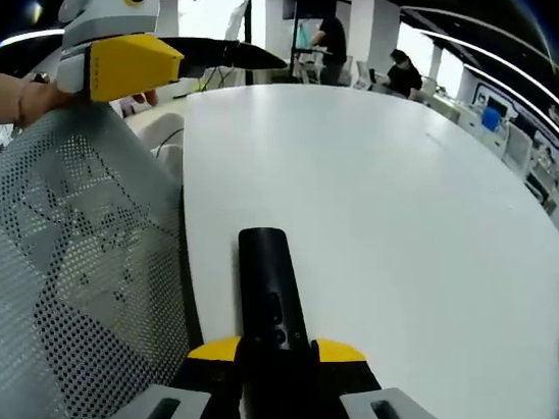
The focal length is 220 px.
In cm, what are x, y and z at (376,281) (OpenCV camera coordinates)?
(7.8, 5.6, 15.3)

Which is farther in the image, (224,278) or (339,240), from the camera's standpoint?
(339,240)

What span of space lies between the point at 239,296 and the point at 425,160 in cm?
38.5

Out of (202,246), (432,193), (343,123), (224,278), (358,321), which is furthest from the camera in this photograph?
(343,123)

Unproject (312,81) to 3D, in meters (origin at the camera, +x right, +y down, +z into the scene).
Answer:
(0.366, -1.432, 2.062)

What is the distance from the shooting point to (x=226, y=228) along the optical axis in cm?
18.7

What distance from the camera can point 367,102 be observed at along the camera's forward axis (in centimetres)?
59.5

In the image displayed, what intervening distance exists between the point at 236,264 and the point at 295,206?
83 millimetres

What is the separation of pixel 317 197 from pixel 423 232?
12.4 centimetres

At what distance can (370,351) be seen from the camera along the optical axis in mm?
112

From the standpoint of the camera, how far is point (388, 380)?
0.10 m

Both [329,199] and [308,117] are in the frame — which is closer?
[329,199]

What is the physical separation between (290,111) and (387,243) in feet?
1.17

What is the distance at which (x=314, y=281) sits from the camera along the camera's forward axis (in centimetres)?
15.2

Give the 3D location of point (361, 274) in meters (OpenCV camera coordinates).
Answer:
(0.066, 0.051, 0.158)

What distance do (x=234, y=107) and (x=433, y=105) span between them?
2.83 m

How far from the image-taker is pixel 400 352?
0.11 metres

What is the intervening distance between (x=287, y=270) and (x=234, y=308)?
1.81 inches

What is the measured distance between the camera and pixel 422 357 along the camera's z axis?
0.10 meters

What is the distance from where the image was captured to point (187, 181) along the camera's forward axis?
237mm

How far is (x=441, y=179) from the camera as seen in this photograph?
284 mm

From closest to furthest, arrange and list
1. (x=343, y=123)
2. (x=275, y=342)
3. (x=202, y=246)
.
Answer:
(x=275, y=342) < (x=202, y=246) < (x=343, y=123)

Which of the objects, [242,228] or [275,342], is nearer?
[275,342]
